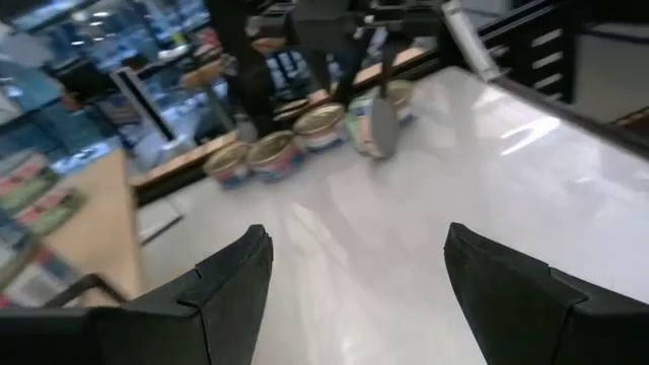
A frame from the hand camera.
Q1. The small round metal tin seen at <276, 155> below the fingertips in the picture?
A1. No.

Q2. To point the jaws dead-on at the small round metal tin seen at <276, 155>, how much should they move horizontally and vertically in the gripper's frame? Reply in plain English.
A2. The alignment correction needed for the small round metal tin seen at <276, 155> in the gripper frame is 89 millimeters to the left and 70 millimeters down.

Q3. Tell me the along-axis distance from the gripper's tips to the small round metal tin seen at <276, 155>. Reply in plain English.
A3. Along the tool axis, the small round metal tin seen at <276, 155> sits beyond the tool tip by 382 millimeters.

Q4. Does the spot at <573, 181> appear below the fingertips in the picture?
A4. No.

